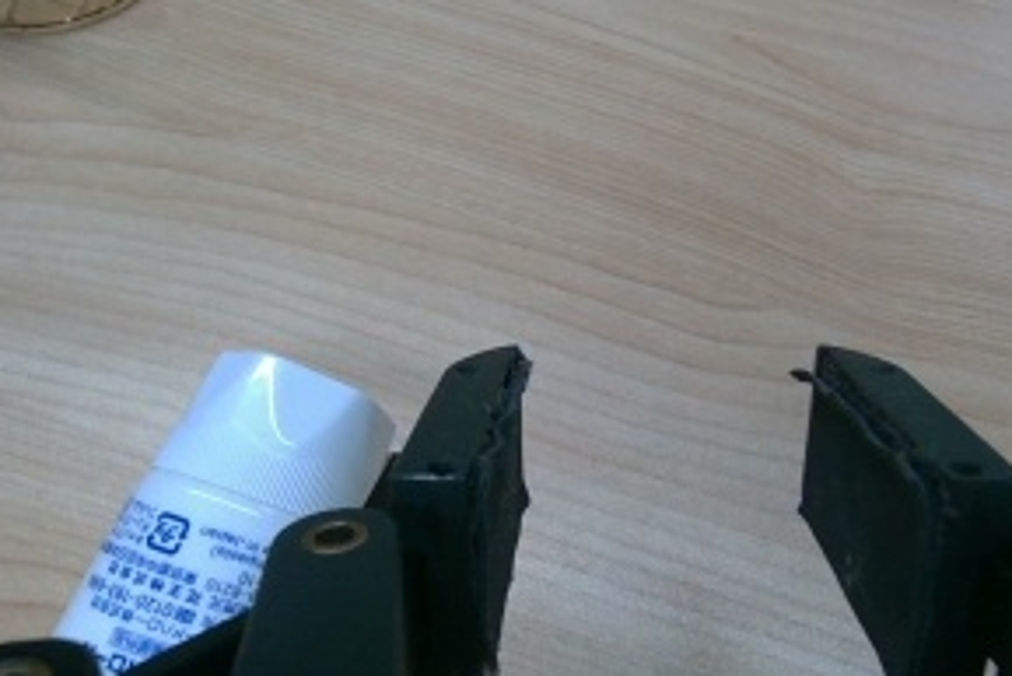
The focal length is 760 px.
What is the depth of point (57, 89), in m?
0.223
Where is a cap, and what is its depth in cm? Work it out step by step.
Location: (278, 436)
Opposite edges: (255, 502), (303, 370)
Apparent size = sqrt((303 - 255)^2 + (502 - 370)^2) = 140 px
Real size ≈ 2.4 cm
Depth = focal length * real size / apparent size = 760 * 2.4 / 140 = 13.0 cm
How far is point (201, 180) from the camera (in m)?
0.207
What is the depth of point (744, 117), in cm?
22.0
